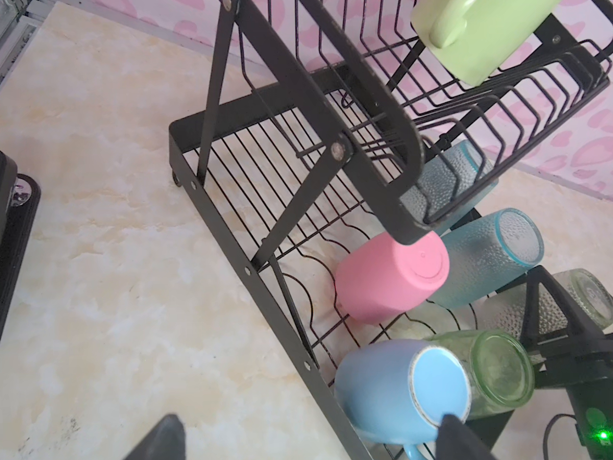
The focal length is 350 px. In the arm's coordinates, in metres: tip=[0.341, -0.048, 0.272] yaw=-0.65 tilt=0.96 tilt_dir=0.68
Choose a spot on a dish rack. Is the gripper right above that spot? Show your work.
Dish rack: at (253, 270)
Where the gripper would land: (207, 426)
Error right in the picture ≈ 0.020 m
Error up in the picture ≈ 0.117 m
Picture right, in the arm's axes = (cos(yaw), sin(yaw)) = (cos(-0.65), sin(-0.65)) = (0.796, -0.605)
Picture up, in the arm's axes = (-sin(yaw), cos(yaw)) = (0.605, 0.796)
Move = error right * picture right + error up * picture up = 0.020 * (0.796, -0.605) + 0.117 * (0.605, 0.796) = (0.087, 0.081) m
Target = tip + move = (0.341, -0.048) + (0.087, 0.081) = (0.428, 0.033) m
Distance to move = sqrt(0.087^2 + 0.081^2) = 0.119 m
Lined up (within 0.02 m)? 0.119 >= 0.02, so no
